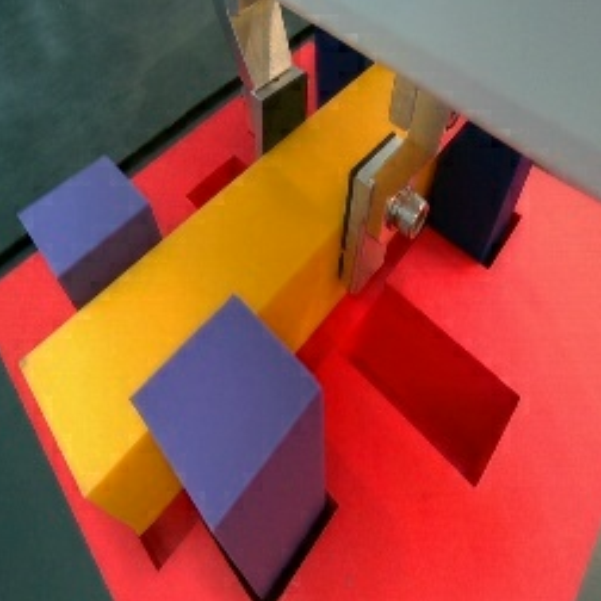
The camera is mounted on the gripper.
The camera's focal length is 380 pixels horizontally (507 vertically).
In this image, is the surface at [275, 471] over 4 centimetres away from the camera? yep
distance from camera to the surface at [194, 382]? 8.5 centimetres
depth check: the surface at [206, 389] vs the surface at [239, 585], which is farther the surface at [239, 585]
Which has the larger depth value, the surface at [36, 442] or the surface at [234, 308]? the surface at [36, 442]
How far does the camera sit from the surface at [268, 296]? 10.6 centimetres
